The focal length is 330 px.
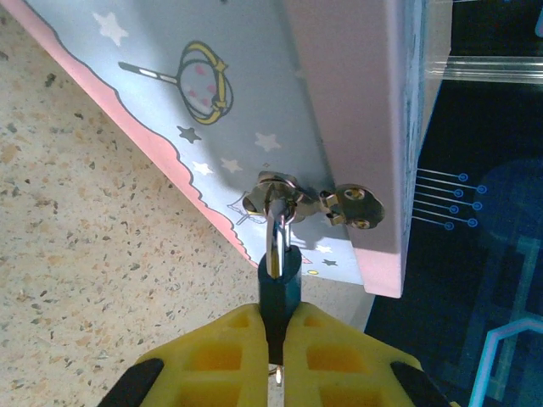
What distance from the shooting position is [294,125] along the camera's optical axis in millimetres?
72

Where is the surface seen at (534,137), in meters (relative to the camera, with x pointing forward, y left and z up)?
(0.660, -0.531, 0.132)

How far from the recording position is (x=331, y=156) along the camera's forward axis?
0.241ft

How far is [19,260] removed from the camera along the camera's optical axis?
0.10m

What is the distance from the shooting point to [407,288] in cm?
68.5

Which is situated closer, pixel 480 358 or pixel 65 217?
pixel 65 217

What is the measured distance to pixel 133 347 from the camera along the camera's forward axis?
0.15 metres

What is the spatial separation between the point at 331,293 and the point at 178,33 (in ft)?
1.21

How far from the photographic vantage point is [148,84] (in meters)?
0.08

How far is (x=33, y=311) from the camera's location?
0.11m

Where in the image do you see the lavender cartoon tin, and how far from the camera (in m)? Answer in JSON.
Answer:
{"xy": [254, 102], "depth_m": 0.070}

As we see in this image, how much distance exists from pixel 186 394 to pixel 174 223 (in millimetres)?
103

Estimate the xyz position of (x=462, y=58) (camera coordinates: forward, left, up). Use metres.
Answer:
(0.733, -0.429, 0.324)

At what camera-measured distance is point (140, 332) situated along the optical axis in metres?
0.15

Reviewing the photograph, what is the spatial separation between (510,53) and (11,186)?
880 millimetres

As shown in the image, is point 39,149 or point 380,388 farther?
point 39,149

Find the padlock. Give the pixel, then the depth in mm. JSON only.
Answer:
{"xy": [278, 288], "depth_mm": 80}

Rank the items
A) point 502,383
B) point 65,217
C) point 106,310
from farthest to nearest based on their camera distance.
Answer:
point 502,383, point 106,310, point 65,217

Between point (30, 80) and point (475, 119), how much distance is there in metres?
0.83
